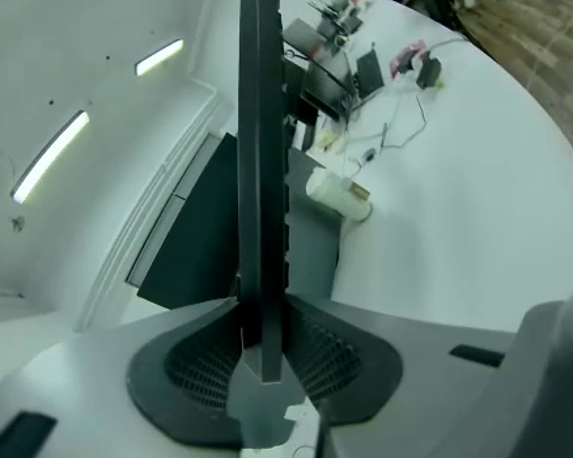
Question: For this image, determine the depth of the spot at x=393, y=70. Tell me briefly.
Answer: Looks like 59.1 cm.

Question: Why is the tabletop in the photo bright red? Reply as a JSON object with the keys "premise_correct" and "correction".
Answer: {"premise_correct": false, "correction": "The tabletop is white, not bright red."}

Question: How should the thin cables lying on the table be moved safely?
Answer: Lift gently, without yanking

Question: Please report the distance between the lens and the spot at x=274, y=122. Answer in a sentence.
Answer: Its depth is about 8.3 cm.

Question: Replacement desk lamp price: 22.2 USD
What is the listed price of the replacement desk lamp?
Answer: 22.2 USD

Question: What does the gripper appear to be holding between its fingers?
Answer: A long, thin, dark object

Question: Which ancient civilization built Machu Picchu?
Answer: Machu Picchu was built by the Inca civilization.

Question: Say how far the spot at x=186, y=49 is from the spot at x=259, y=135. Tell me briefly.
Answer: ~510.1 cm

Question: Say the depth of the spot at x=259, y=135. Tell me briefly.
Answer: Looks like 8.2 cm.

